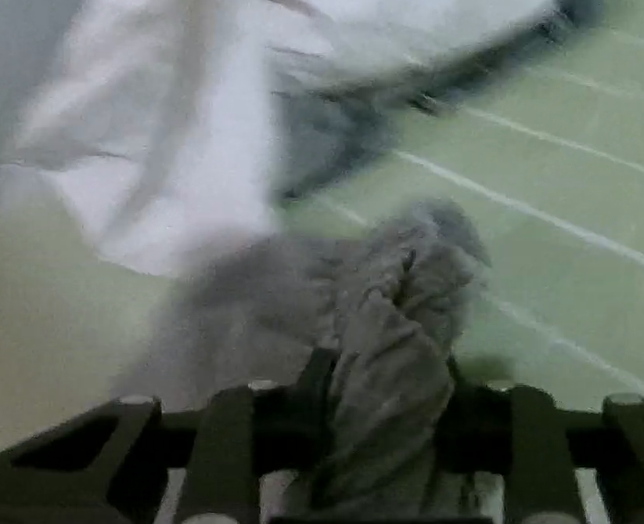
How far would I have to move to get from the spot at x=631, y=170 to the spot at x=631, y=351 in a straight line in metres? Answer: 0.080 m.
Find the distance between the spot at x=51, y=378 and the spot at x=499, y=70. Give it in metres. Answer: 0.309 m.
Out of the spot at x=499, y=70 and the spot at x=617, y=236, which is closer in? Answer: The spot at x=617, y=236.
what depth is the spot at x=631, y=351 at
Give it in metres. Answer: 0.161 m.
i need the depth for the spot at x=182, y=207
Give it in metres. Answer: 0.293 m.
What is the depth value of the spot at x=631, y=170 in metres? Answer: 0.201 m.
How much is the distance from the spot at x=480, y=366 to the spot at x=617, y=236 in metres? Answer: 0.068 m.
